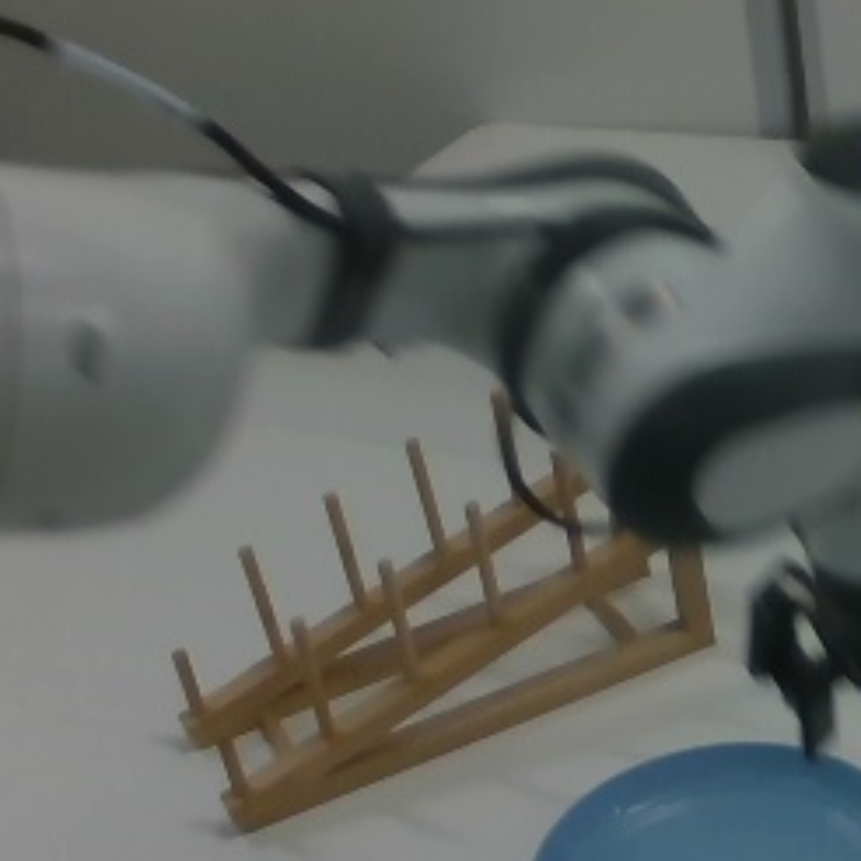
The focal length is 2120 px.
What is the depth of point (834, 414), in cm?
73.5
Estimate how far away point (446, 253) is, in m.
0.775
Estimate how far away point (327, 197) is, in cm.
73.5
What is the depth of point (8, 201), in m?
0.589
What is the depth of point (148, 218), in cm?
62.0
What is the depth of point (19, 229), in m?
0.584
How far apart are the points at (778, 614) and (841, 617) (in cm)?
7.6
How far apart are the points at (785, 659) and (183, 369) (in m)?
0.418
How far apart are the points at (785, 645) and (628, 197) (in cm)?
26.6
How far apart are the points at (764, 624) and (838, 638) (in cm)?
7.2
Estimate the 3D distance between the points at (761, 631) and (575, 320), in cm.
24.4
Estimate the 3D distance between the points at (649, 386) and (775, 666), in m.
0.275
